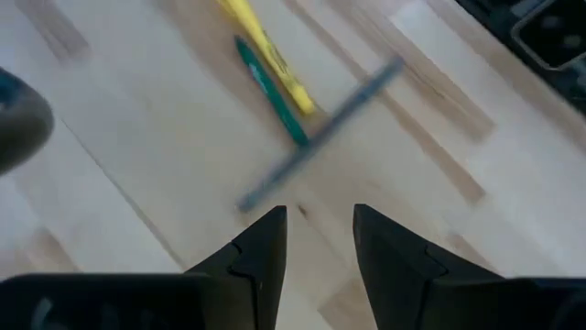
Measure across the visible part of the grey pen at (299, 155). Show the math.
Real size ≈ 15.6 cm
Opposite edges: (241, 210), (401, 59)
Size in pixels = √((401 − 241)² + (210 − 59)²) = 220 px
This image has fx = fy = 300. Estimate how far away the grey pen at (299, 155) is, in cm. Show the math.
Distance = focal length × real size / size in pixels = 300 × 15.6 / 220 = 21.3 cm
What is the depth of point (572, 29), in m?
0.18
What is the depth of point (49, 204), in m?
0.18
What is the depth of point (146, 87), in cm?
19.8
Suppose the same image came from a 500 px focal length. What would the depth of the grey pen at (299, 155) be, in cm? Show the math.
Distance = focal length × real size / size in pixels = 500 × 15.6 / 220 = 35.5 cm
